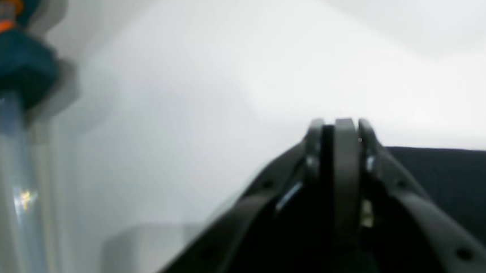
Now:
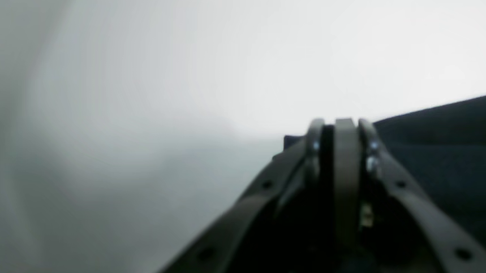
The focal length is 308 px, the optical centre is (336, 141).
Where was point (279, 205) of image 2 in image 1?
on the gripper
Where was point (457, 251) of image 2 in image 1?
on the gripper
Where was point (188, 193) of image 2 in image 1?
out of view
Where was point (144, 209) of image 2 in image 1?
out of view
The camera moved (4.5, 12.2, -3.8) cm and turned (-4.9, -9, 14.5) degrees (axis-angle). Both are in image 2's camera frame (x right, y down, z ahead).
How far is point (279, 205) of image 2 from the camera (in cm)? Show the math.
Match in image 1: it moves with the camera, so can't triangulate
Depth ≈ 8.2 cm
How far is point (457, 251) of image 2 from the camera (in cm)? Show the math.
Match in image 1: it moves with the camera, so can't triangulate
Depth ≈ 6.3 cm
